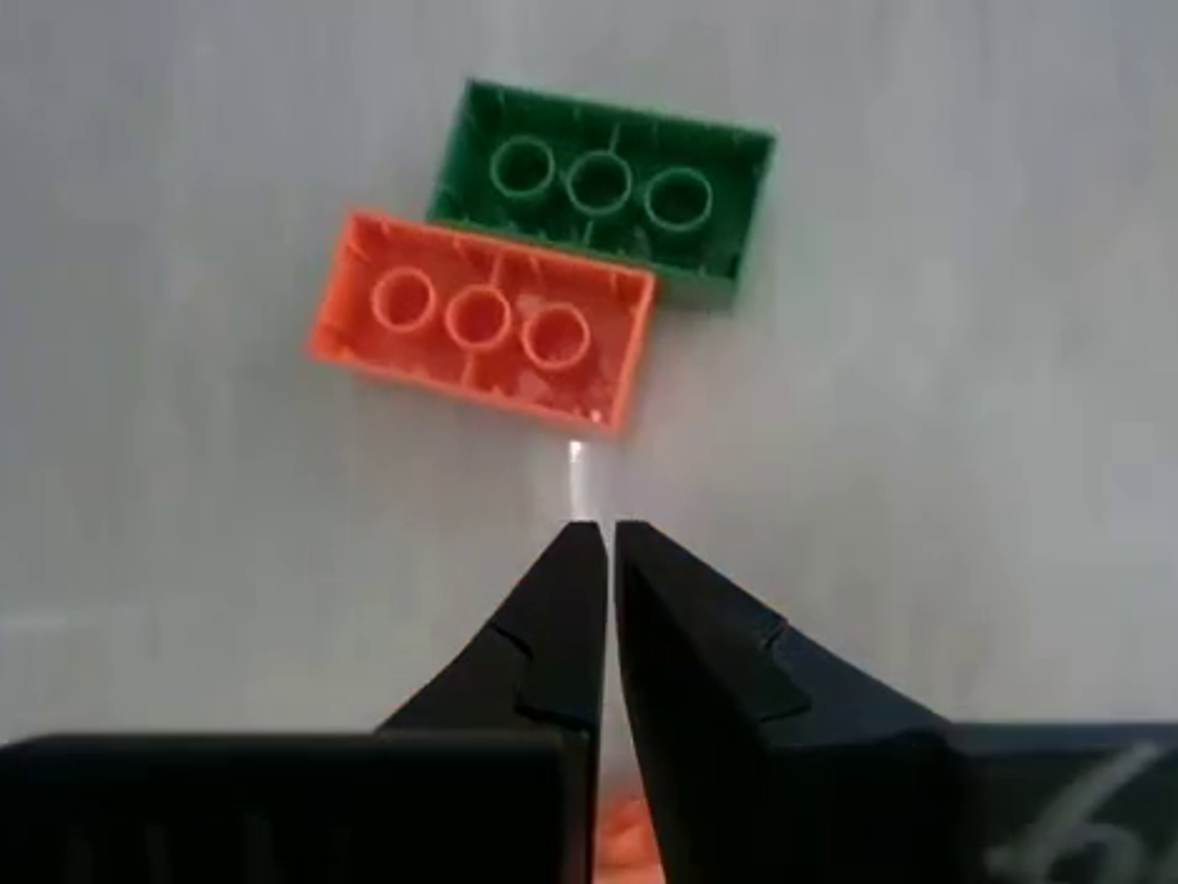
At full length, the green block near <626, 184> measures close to 62 millimetres.
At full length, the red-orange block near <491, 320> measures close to 64 millimetres.
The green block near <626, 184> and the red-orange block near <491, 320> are 38 millimetres apart.
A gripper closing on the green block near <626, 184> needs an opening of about 29 millimetres.
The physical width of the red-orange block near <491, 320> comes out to 32 millimetres.
